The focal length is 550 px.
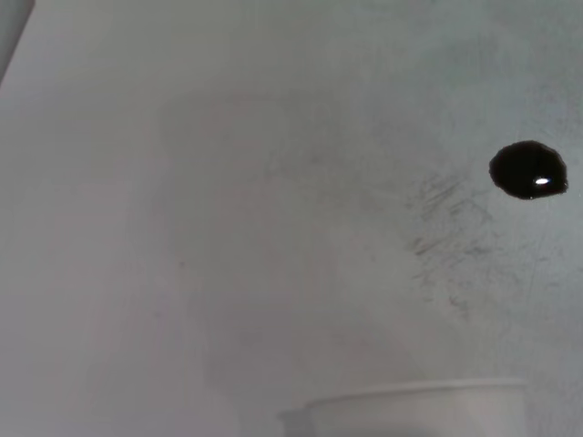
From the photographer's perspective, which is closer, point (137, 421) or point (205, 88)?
point (137, 421)

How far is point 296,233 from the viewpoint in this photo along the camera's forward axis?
0.877 feet

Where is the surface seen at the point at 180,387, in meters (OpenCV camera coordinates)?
(-0.045, 0.072, 0.242)

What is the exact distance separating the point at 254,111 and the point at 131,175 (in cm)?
7.5

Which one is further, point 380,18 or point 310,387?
point 380,18

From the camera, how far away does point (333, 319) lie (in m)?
0.245

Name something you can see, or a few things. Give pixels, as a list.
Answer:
- stain [528, 170]

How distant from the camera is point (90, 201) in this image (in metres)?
0.295

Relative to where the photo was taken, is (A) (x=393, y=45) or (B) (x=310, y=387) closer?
(B) (x=310, y=387)

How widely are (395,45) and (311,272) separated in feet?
0.464

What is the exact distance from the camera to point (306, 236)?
0.872 feet

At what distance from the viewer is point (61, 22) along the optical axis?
0.366m

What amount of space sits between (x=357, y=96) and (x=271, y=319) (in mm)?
130

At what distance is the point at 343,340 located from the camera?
0.786 ft

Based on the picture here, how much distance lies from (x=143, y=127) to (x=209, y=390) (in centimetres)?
15.4

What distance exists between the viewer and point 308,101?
303mm

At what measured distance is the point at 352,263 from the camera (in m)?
0.255

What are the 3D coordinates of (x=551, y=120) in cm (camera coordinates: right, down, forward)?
(12.8, -4.8, 26.9)
